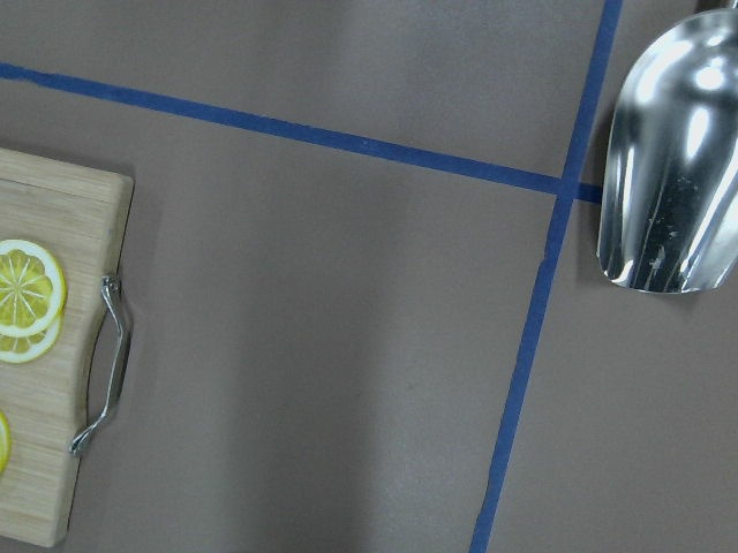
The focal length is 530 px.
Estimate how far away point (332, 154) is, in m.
0.325
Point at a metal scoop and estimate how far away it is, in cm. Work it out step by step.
Position in the image: (670, 196)
Endpoints: (667, 32), (667, 292)
Size in pixels = 292 - 32 = 260 px
True size ≈ 13.7 cm
Depth = focal length · true size / size in pixels = 530 · 13.7 / 260 = 27.9 cm
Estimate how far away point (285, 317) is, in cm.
33.2
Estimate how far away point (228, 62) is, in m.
0.327
